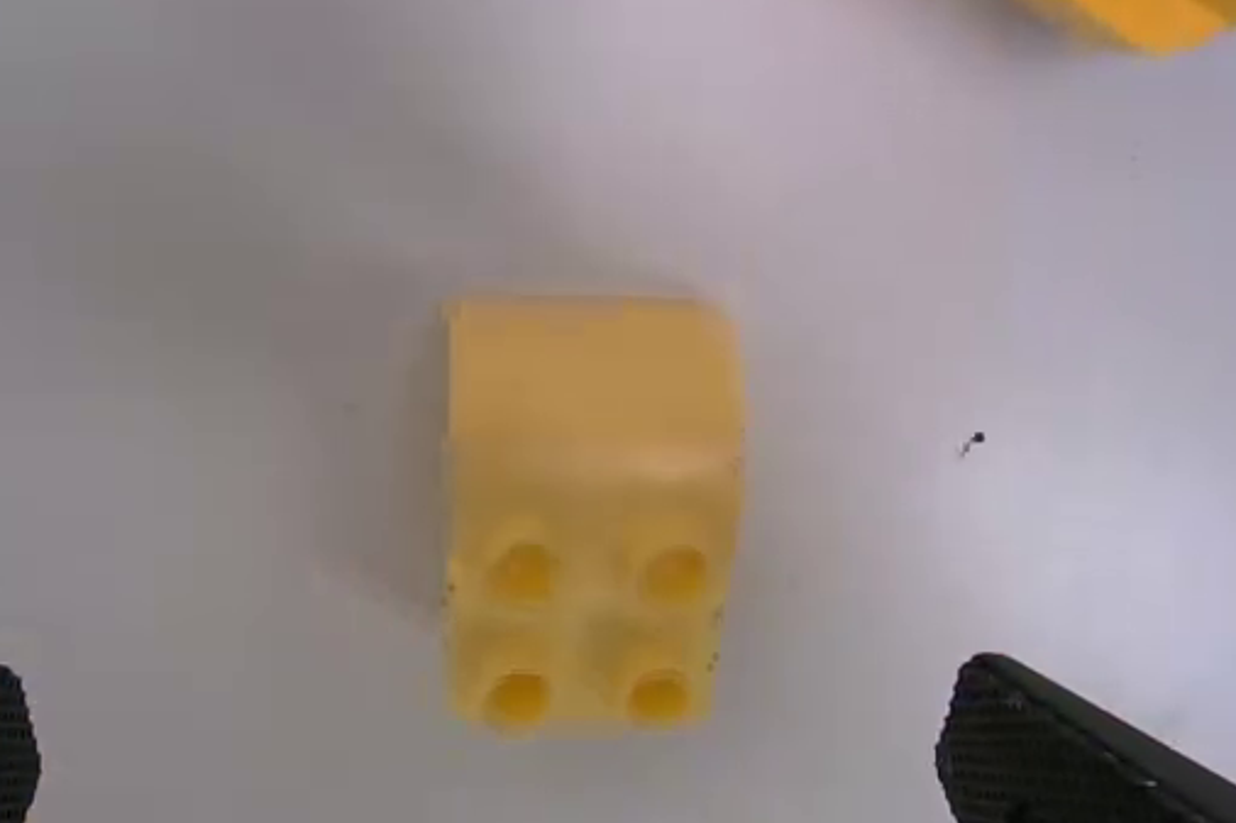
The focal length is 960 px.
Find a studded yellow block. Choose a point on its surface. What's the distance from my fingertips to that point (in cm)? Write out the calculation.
Where the fingertips would meet: pixel (492, 714), depth ≈ 9.5 cm
Studded yellow block: pixel (594, 406), depth ≈ 9.8 cm
Forward = object depth - fingertip depth = 9.8 - 9.5 = 0.3 cm
Right of the fingertips ≈ 1.0 cm
Down from the fingertips ≈ -3.1 cm
Distance = sqrt(forward^2 + right^2 + down^2) = sqrt(0.3^2 + 1.0^2 + (-3.1)^2) = 3.3 cm
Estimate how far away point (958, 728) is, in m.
0.093
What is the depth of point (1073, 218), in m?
0.112
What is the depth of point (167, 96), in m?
0.101
